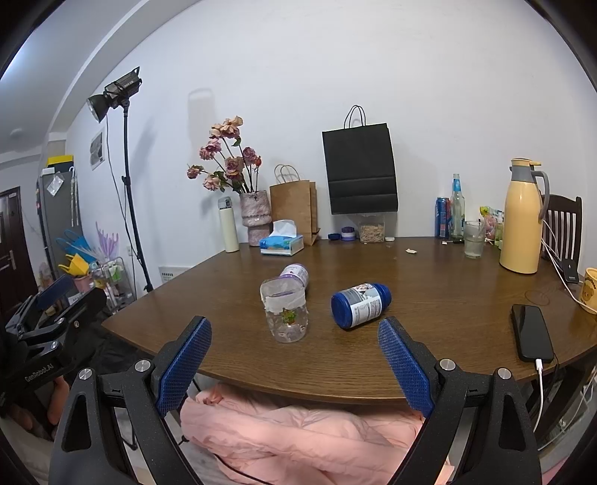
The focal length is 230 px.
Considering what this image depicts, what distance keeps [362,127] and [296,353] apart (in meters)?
0.747

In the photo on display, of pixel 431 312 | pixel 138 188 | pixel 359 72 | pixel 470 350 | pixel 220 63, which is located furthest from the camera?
pixel 138 188

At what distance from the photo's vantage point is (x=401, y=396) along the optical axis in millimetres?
207

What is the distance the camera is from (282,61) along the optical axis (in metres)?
0.786

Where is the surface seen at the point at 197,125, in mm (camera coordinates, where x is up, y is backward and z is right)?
(687, -1017, -523)

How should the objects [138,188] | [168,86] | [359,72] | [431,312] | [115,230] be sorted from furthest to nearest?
[115,230] → [138,188] → [168,86] → [359,72] → [431,312]

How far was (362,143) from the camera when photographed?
2.362 ft

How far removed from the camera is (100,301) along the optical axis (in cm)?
13.5

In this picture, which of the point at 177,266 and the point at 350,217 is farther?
the point at 177,266

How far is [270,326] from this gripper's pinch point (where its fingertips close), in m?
0.232

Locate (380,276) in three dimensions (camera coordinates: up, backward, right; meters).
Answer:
(-0.058, -0.542, 0.211)

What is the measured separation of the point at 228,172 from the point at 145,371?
87.0 cm

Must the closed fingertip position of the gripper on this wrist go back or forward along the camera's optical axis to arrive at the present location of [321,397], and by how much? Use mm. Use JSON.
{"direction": "forward", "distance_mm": 106}

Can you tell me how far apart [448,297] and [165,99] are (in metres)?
1.663

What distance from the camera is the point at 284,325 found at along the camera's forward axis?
1.080 ft

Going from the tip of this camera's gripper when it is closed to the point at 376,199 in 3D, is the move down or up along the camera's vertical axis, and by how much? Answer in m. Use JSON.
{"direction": "up", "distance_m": 0.225}

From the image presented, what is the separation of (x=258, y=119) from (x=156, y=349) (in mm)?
984

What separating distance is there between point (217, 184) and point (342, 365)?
0.841 meters

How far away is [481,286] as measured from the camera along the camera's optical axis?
39.3 cm

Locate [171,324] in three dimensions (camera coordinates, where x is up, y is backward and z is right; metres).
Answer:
(-0.151, -0.422, -0.265)

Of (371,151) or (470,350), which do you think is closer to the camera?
(470,350)

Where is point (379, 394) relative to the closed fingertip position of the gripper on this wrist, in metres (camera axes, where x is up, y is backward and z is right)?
(-0.129, -0.090, 0.098)

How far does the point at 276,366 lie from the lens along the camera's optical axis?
0.295m

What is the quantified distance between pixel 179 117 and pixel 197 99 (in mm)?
160

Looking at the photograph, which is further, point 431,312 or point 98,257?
point 98,257

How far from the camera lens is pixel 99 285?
1479 mm

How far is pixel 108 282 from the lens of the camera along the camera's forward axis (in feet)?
4.655
